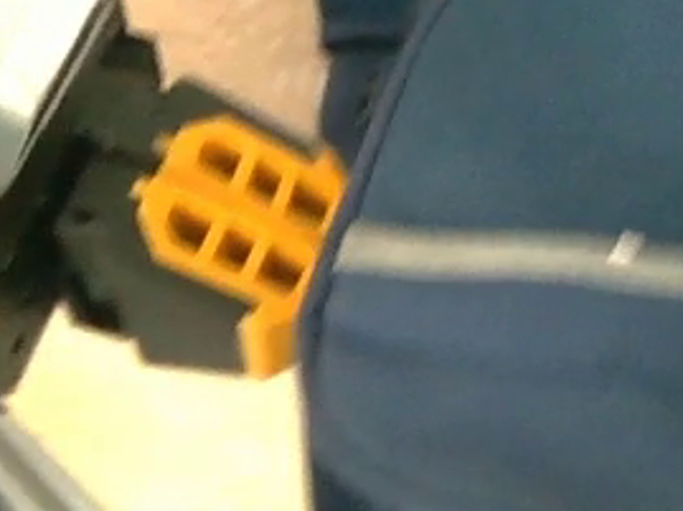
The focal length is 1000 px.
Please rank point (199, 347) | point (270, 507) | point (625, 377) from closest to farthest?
point (625, 377)
point (199, 347)
point (270, 507)

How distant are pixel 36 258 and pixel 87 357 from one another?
8.32 inches

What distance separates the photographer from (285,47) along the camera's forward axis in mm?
397

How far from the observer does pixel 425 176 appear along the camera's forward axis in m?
0.21

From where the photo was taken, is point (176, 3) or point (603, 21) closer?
point (603, 21)

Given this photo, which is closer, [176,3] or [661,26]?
[661,26]

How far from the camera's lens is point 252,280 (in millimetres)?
224

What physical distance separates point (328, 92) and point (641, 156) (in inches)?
7.12

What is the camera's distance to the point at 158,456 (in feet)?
1.29

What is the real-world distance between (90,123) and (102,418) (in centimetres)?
21.4

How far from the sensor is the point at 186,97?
241 mm

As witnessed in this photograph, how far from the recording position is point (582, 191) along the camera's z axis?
0.19m

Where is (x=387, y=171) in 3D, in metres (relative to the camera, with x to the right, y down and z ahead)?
(0.010, -0.018, 0.218)

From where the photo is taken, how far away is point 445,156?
8.37 inches

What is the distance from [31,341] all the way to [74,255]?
0.076ft

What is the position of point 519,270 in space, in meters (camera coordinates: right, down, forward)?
(0.034, 0.003, 0.189)

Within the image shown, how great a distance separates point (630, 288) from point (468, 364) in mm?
33

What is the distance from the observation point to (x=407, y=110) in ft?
0.73

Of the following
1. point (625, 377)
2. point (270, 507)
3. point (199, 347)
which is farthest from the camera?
point (270, 507)

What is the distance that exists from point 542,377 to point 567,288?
1.7cm

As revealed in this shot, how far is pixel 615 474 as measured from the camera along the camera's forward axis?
0.562ft

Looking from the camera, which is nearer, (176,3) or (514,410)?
(514,410)

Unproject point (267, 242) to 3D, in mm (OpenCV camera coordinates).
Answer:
(-17, -3, 227)
